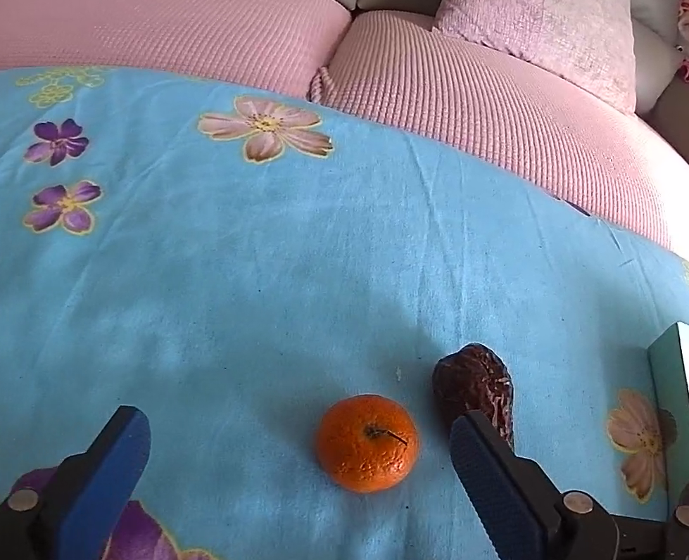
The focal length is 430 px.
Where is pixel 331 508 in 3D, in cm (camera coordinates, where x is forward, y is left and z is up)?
(13.7, 0.3, -8.1)

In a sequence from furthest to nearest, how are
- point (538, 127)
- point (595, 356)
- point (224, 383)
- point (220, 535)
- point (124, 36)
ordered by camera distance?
point (538, 127), point (124, 36), point (595, 356), point (224, 383), point (220, 535)

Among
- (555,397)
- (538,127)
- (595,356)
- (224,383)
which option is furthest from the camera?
(538,127)

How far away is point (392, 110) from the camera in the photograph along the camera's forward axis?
379mm

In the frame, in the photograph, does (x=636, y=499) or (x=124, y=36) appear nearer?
(x=636, y=499)

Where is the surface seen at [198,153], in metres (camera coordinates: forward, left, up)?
(0.237, 0.084, 0.076)

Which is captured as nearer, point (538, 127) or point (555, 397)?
point (555, 397)

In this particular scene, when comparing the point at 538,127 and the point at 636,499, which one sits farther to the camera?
the point at 538,127

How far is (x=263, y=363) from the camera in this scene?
0.167 meters

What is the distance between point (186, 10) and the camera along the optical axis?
1.365ft

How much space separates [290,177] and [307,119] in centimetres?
7.3

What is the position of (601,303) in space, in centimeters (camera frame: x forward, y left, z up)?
(25.8, -17.6, -1.5)

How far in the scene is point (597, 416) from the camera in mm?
197

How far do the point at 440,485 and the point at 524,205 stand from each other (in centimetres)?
21.9

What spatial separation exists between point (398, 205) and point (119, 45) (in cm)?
32.5

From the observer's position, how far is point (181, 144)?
238 mm

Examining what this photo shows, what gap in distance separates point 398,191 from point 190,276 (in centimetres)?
14.0

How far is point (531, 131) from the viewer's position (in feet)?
1.340

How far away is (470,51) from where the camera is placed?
1.769 feet

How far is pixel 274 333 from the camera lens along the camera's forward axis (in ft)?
0.582

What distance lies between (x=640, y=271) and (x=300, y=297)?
288mm

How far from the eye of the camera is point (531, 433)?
0.592 feet

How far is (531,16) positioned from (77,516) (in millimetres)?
775
